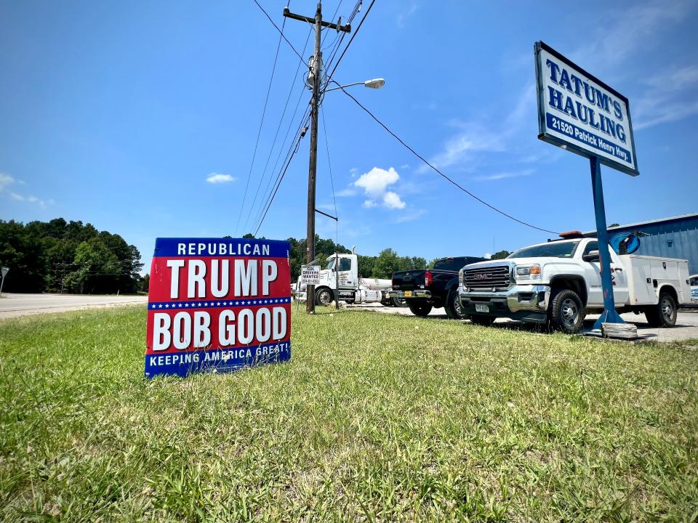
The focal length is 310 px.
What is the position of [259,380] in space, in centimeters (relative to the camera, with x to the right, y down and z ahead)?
(-87, 116, 300)

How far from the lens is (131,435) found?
6.14ft

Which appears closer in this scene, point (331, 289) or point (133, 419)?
point (133, 419)

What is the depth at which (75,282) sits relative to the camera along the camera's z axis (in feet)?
211

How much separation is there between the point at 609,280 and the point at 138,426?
7497 mm

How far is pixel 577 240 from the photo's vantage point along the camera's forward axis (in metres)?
7.07

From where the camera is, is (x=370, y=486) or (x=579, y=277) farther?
(x=579, y=277)

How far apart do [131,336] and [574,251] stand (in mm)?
9219

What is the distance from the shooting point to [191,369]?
3318 millimetres

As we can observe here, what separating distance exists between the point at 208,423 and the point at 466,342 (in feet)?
13.1

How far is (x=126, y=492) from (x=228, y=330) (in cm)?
220

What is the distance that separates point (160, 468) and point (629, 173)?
10492 mm

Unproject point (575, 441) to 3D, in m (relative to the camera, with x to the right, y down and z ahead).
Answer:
(1.34, 1.06, 1.82)

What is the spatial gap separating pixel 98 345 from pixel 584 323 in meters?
10.5

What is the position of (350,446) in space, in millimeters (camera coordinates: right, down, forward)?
(11, 1073, 1789)

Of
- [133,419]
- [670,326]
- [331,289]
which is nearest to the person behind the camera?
[133,419]

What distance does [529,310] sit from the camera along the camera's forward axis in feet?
20.2

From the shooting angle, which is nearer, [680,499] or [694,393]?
[680,499]

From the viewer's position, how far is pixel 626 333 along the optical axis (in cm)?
552

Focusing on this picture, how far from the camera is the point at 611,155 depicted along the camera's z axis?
7.00m

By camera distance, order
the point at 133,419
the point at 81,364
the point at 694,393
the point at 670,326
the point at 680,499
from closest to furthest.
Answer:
the point at 680,499 → the point at 133,419 → the point at 694,393 → the point at 81,364 → the point at 670,326

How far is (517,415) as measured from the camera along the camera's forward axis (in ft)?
7.01

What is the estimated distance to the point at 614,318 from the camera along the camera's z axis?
5.83m
